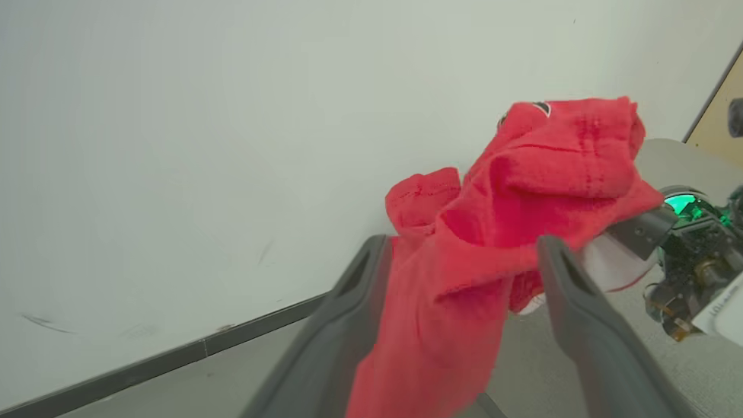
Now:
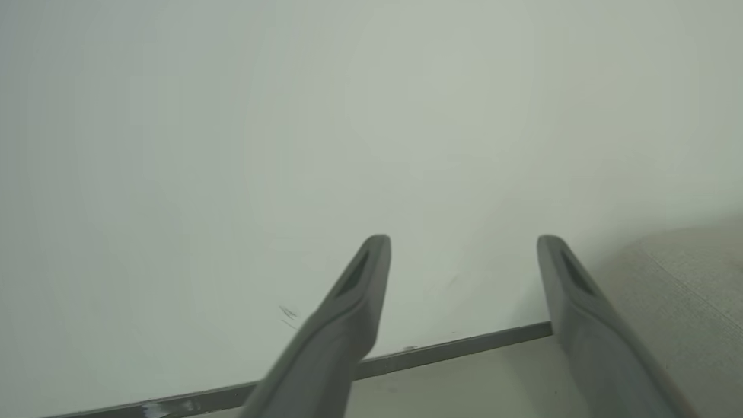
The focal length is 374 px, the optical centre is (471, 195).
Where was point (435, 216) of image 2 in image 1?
[213, 184]
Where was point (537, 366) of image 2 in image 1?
hidden
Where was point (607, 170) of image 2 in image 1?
[418, 116]
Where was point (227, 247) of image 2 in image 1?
out of view
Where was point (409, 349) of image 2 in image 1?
[225, 328]
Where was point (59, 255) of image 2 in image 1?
out of view
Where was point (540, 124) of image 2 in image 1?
[327, 70]
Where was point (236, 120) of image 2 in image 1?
out of view
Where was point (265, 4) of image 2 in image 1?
out of view
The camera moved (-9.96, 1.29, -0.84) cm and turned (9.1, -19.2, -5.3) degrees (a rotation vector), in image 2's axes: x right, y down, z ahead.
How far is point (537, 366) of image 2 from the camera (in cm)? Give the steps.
Match in image 1: hidden, so can't triangulate
Estimated depth ~ 72.8 cm
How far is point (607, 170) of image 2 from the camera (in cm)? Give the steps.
Match in image 1: (418, 116)
Lens distortion: small
Without the rotation = (418, 116) rotated by (-9.1, 19.2, 5.3) degrees = (549, 178)
Parallax in x = 549 - 607 = -58 px
Pixels from centre = 549 - 471 = 78 px
Depth = (focal length * move right - pixels from centre * move ahead) / parallax = (374 * (-9.96) - 78 * (-0.84)) / (-58) = (-3725.04 - (-65.52)) / (-58) = -3659.52 / (-58) = 63.1 cm
